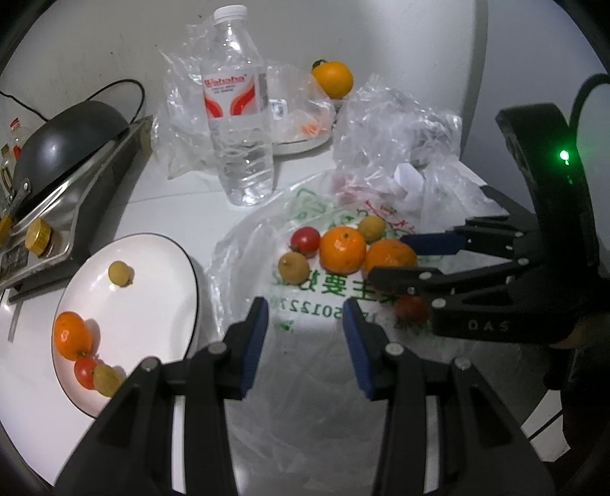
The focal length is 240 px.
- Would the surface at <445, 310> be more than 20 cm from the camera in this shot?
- No.
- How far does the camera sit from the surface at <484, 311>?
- 7.5 cm.
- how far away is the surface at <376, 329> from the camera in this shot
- 8.8 cm.
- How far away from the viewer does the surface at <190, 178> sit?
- 31.8 cm.
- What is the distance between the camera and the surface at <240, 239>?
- 16.0 cm.
